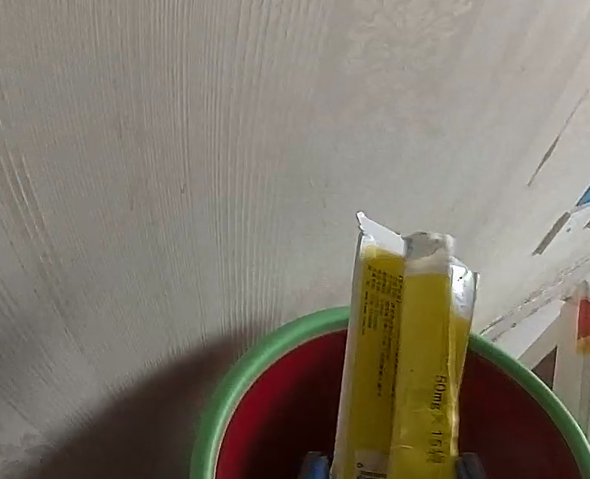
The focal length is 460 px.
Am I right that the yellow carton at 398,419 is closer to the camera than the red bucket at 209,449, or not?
yes

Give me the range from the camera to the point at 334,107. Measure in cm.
Measured from the camera, the point at 334,107 is 20.1cm away.

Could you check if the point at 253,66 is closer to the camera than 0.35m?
yes

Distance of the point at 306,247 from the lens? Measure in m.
The estimated depth of the point at 306,247 from the camera is 0.270m.

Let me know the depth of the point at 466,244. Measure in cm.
The point at 466,244 sits 41.4cm from the camera.

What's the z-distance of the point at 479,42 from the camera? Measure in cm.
The distance between the lens and the point at 479,42 is 21.3cm.

